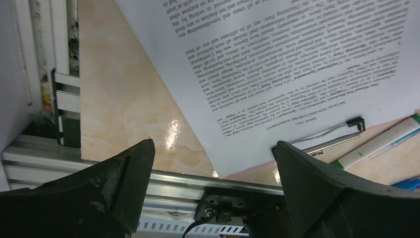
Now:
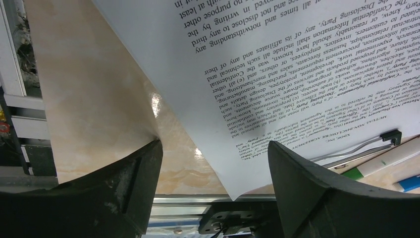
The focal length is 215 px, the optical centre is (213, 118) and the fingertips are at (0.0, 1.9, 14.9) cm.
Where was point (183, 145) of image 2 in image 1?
[176, 119]
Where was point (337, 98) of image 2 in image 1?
[294, 82]
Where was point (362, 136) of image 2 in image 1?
[328, 121]
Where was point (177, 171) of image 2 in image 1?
[172, 146]
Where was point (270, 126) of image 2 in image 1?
[243, 103]
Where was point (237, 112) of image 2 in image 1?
[213, 87]
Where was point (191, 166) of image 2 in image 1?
[184, 142]
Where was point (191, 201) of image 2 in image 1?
[186, 182]
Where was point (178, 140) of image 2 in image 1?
[171, 114]
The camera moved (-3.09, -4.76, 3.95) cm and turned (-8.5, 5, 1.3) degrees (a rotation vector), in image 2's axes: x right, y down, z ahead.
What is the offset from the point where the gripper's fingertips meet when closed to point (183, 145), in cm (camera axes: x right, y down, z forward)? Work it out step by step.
Match in image 1: (176, 119)
Lens distortion: small
Without the rotation = (176, 119) rotated by (8.5, -5, -1.3) degrees = (155, 88)
Shift in y = 88 - 145 = -57 px
Pixels from centre = 88 - 118 = -30 px
Depth = (focal length * move down - pixels from centre * move ahead) / shift = (215 * (-4.76) - (-30) * 3.95) / (-57) = (-1023.4 - (-118.5)) / (-57) = -904.9 / (-57) = 15.9 cm
Right of the camera = (x - centre x) * depth / focal length = (183 - 213) * 15.9 / 215 = -2.2 cm
Down from the camera = (y - centre y) * depth / focal length = (145 - 118) * 15.9 / 215 = 2.0 cm
From the fingertips = (right, down, depth) - fingertips = (-2.2, 2.0, 15.9) - (0.0, 1.9, 14.9) = (-2.2, 0.1, 1.0) cm
Between the fingers? maybe
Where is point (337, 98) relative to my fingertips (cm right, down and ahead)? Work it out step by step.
Match in image 1: (294, 82)
Lens distortion: small
Without the rotation = (294, 82) rotated by (8.5, -5, -1.3) degrees = (275, 48)
Shift in x = 275 - 337 = -62 px
Pixels from centre = 275 - 213 = 62 px
Depth = (focal length * move right - pixels from centre * move ahead) / shift = (215 * (-3.09) - 62 * 3.95) / (-62) = (-664.35 - 244.9) / (-62) = -909.25 / (-62) = 14.7 cm
Right of the camera = (x - centre x) * depth / focal length = (337 - 213) * 14.7 / 215 = 8.5 cm
Down from the camera = (y - centre y) * depth / focal length = (98 - 118) * 14.7 / 215 = -1.4 cm
From the fingertips = (right, down, depth) - fingertips = (8.5, -1.4, 14.7) - (0.0, 1.9, 14.9) = (8.5, -3.3, -0.2) cm
Between the fingers? no
